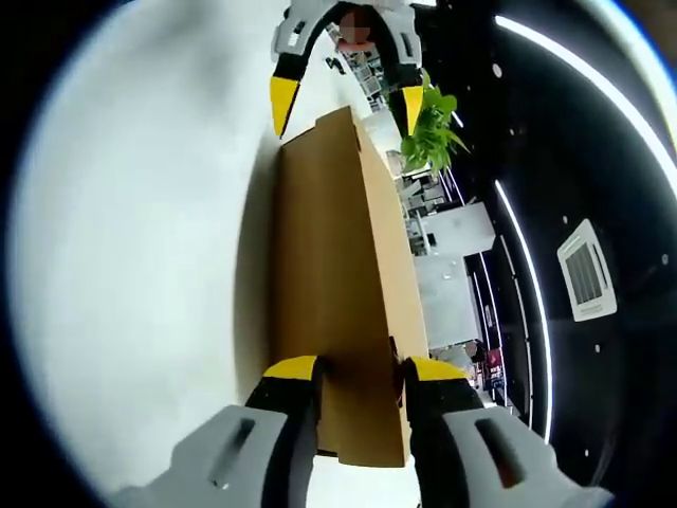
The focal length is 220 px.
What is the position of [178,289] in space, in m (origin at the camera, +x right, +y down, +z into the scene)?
(-0.101, 0.018, 0.098)

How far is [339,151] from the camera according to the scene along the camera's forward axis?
16.8cm

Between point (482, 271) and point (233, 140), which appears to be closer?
point (233, 140)

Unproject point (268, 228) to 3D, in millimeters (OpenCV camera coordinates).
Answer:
(-76, -27, 187)

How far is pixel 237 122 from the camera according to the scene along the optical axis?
0.17 m

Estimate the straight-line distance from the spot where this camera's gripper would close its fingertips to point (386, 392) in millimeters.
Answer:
32

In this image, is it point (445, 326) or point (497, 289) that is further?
point (497, 289)

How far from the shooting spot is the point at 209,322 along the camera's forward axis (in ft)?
0.37

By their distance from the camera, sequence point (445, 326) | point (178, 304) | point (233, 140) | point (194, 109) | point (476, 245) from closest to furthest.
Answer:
1. point (178, 304)
2. point (194, 109)
3. point (233, 140)
4. point (445, 326)
5. point (476, 245)

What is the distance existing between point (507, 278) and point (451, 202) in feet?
7.95

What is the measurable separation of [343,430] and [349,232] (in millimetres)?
120

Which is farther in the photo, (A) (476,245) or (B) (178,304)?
(A) (476,245)

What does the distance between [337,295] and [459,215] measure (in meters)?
5.51

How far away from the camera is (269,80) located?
0.749ft

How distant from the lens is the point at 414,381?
86mm

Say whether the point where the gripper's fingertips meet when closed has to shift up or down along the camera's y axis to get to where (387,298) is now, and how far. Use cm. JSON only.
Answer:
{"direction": "up", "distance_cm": 3.2}

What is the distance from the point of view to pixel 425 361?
0.335ft

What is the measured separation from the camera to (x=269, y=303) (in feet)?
0.54

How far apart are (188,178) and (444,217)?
5458mm

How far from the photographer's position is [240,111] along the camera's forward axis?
0.17 metres

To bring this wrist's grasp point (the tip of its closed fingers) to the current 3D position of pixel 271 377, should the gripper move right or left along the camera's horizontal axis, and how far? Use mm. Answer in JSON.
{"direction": "left", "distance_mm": 48}

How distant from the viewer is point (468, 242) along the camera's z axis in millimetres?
4861

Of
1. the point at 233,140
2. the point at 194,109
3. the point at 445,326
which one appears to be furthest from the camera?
the point at 445,326

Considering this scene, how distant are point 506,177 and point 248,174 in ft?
15.21

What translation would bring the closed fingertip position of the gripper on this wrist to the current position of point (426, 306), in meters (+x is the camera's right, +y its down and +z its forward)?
(0.331, 0.170, 0.867)

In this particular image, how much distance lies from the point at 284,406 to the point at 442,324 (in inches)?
40.71

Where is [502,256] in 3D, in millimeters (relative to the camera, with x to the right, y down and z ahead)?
(3730, -49, 4692)
